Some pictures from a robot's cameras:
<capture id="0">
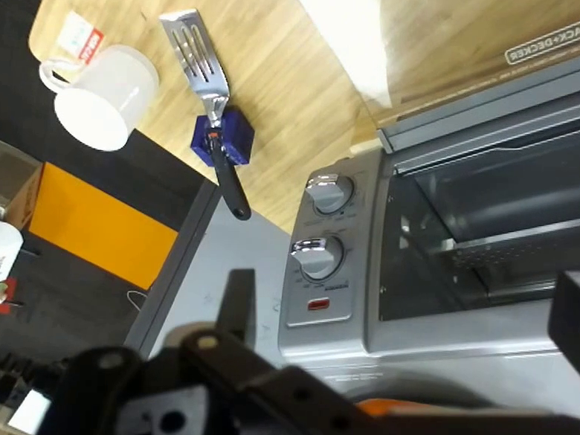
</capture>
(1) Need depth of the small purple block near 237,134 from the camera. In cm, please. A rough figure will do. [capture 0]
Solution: 56cm
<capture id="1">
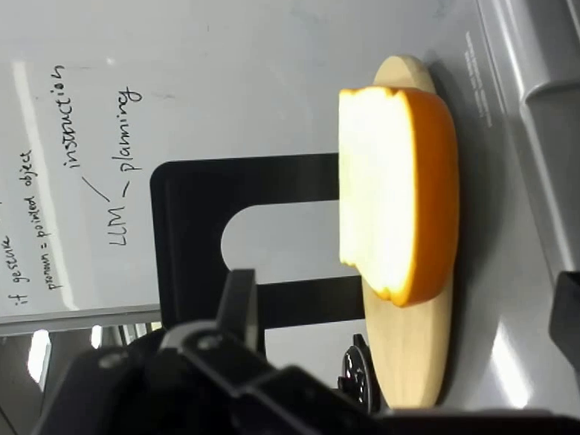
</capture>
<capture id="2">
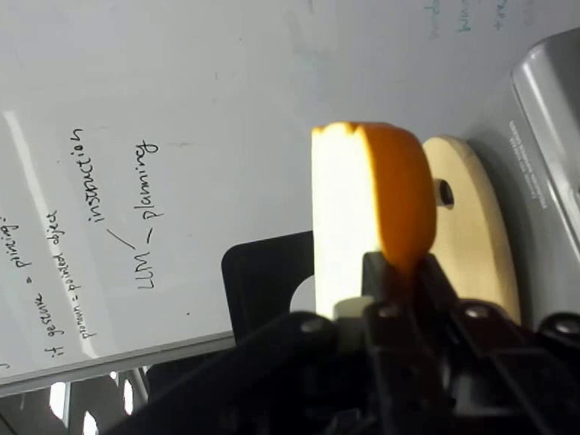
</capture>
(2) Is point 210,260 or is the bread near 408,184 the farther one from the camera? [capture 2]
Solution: Point 210,260
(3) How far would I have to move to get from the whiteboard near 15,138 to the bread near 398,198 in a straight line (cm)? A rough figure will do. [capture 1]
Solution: 90cm
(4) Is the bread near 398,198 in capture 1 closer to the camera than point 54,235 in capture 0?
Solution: Yes
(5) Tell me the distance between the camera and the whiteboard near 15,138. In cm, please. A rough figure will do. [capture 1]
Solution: 96cm
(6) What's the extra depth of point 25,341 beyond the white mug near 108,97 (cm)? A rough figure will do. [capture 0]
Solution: 296cm
